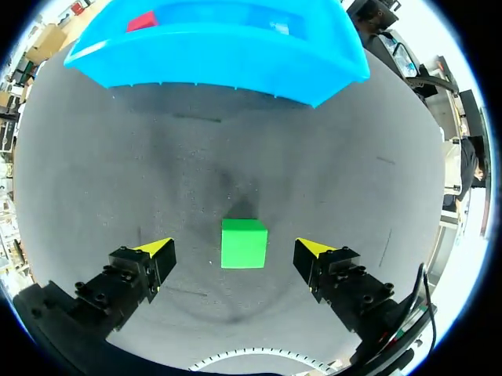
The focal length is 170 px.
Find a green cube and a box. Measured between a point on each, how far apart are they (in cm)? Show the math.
Green cube: at (244, 244), depth ≈ 9.7 cm
Box: at (236, 55), depth ≈ 7.7 cm
Offset across the image ≈ 11.3 cm
Depth offset = 9.7 − 7.7 = 2.0 cm
Total distance = √(offset across the image² + depth offset²) = √(11.3² + 2.0²) = 11.5 cm
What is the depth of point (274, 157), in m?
0.125
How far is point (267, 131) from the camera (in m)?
0.123
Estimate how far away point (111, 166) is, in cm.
11.4
